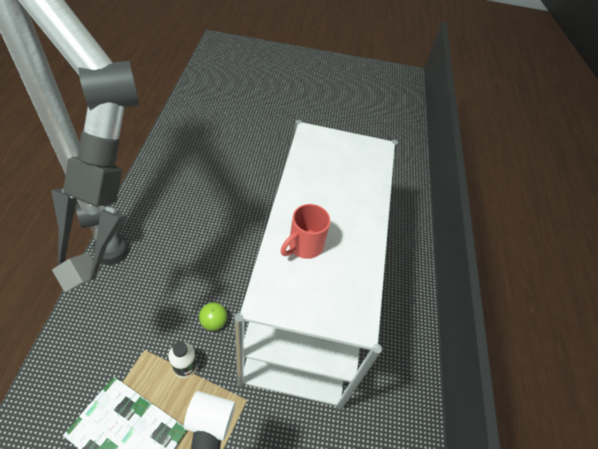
1. How far are the book at column 124, row 423 and the cube at column 74, row 272 from each other? No need to be exact.
around 406 mm
2. How far away does the bottle at column 183, row 360 sit from the point where this was shot? No need to be exact.
around 908 mm
3. Camera distance of the book at column 124, row 423? No need to be exact.
around 895 mm
4. Compute the norm of the vector from the bottle at column 183, row 360 to the mug at column 305, row 240. No need to be exact.
around 398 mm
5. distance from camera to the cube at column 74, row 272? No need to be exact.
around 669 mm
6. Give an estimate of the distance between the spot at pixel column 134, row 324 and the spot at pixel column 355, row 351. No need to be exact.
around 537 mm
